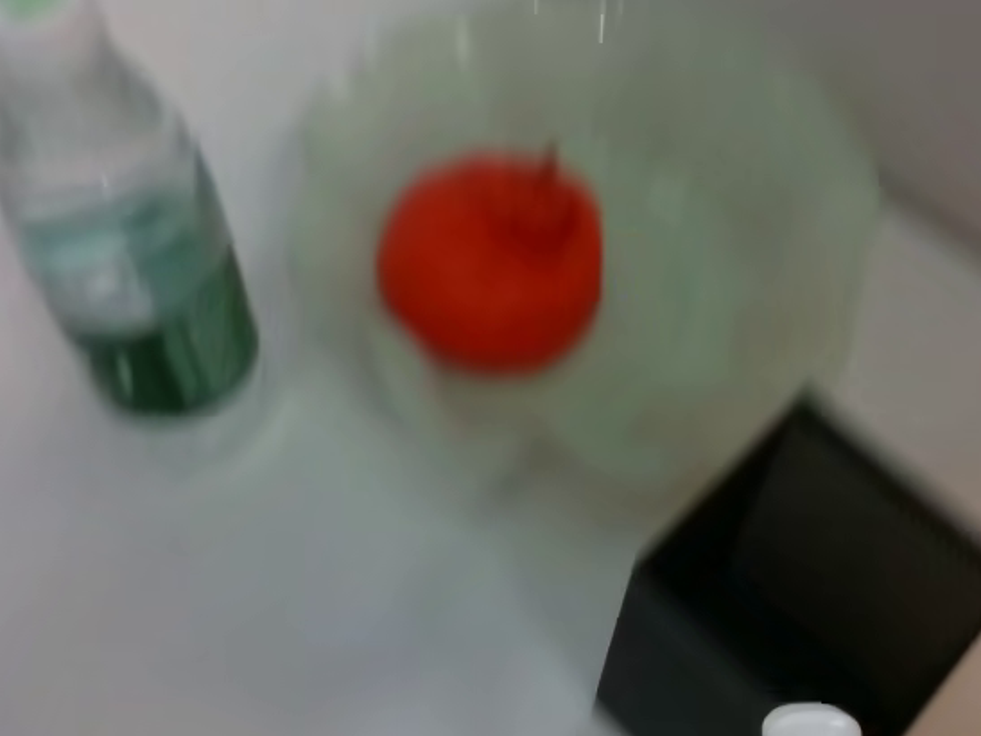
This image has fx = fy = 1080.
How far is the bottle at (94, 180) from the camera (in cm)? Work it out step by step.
True size ≈ 5.6 cm
Edges: (4, 215), (195, 142)
Size in pixels = √((195 − 4)² + (215 − 142)²) = 204 px
Distance = focal length × true size / size in pixels = 1080 × 5.6 / 204 = 29.6 cm
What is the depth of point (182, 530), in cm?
39.1
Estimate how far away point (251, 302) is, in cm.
44.6
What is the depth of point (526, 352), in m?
0.404
